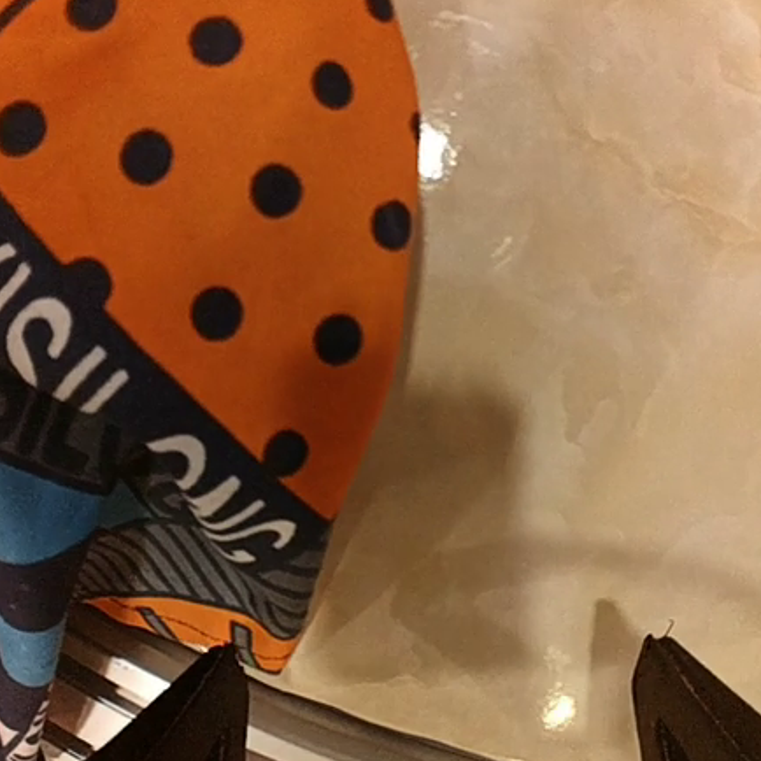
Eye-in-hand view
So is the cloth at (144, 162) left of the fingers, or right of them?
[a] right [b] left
b
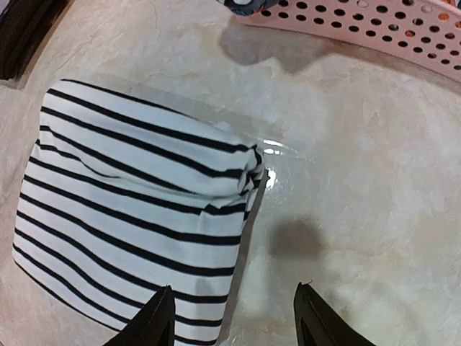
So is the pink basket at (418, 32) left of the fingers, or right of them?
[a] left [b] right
b
